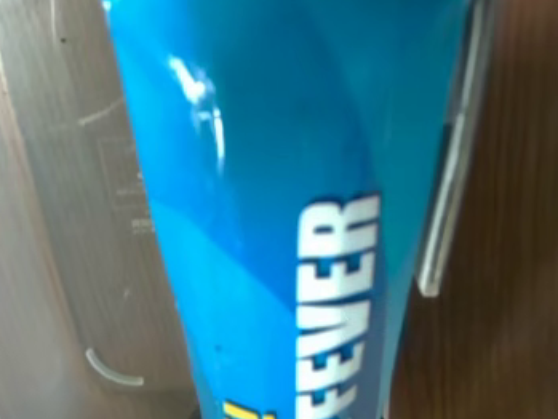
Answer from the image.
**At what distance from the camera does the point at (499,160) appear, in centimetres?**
22.8 centimetres

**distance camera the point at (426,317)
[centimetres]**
25.8 centimetres

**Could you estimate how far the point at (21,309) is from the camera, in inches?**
9.3 inches

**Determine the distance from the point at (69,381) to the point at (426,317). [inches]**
7.1 inches

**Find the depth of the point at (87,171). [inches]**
8.4 inches

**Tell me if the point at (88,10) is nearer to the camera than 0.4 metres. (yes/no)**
yes

